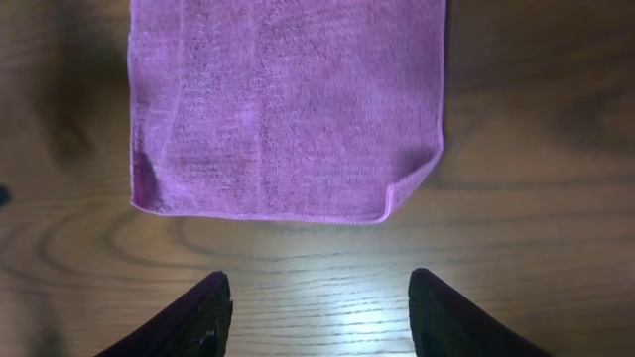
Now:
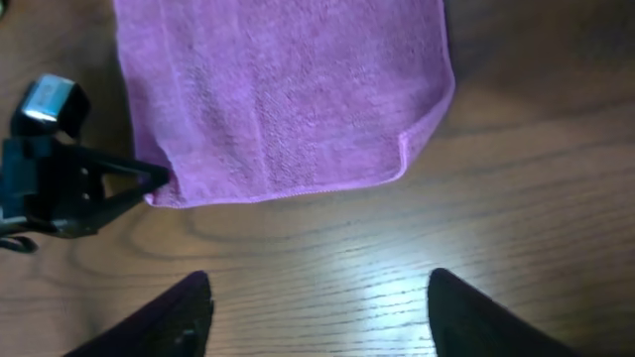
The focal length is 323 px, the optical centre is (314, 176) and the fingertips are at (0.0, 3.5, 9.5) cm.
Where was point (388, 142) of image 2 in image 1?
[378, 187]
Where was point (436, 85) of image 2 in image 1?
[427, 147]
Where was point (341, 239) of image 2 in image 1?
[328, 267]
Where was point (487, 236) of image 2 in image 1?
[459, 281]
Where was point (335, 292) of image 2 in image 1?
[317, 315]
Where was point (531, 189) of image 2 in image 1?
[501, 245]
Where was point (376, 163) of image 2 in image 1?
[364, 204]
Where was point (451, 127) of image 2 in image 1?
[439, 180]
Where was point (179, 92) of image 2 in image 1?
[181, 104]
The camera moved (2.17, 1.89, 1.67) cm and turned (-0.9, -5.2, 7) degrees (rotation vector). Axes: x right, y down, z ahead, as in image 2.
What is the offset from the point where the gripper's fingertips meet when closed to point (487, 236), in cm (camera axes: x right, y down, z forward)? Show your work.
Match in image 1: (459, 281)
Lens distortion: small
With the camera's turn undone = (459, 281) rotated by (0.9, 5.2, -7) degrees = (507, 259)
Parallax in y = 259 - 236 = 23 px
Pixels from centre = 259 - 176 = 83 px
Depth = (focal length * move down - pixels from centre * move ahead) / parallax = (323 * 1.89 - 83 * 1.67) / 23 = (610.47 - 138.61) / 23 = 471.86 / 23 = 20.5 cm
Right of the camera = (x - centre x) * depth / focal length = (487 - 314) * 20.5 / 323 = 11.0 cm
Down from the camera = (y - centre y) * depth / focal length = (236 - 176) * 20.5 / 323 = 3.8 cm
From the fingertips = (right, down, depth) - fingertips = (11.0, 3.8, 20.5) - (0.0, 3.5, 9.5) = (11.0, 0.3, 11.0) cm
Between the fingers? no
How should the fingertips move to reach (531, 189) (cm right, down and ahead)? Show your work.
Match in image 1: (501, 245)
Lens distortion: small
With the camera's turn undone = (501, 245) rotated by (0.9, 5.2, -7) degrees = (549, 217)
Parallax in y = 217 - 189 = 28 px
Pixels from centre = 217 - 176 = 41 px
Depth = (focal length * move down - pixels from centre * move ahead) / parallax = (323 * 1.89 - 41 * 1.67) / 28 = (610.47 - 68.47) / 28 = 542 / 28 = 19.4 cm
Right of the camera ~ 13.2 cm
Down from the camera ~ 0.8 cm
From the fingertips = (right, down, depth) - fingertips = (13.2, 0.8, 19.4) - (0.0, 3.5, 9.5) = (13.2, -2.7, 9.9) cm
Between the fingers? no
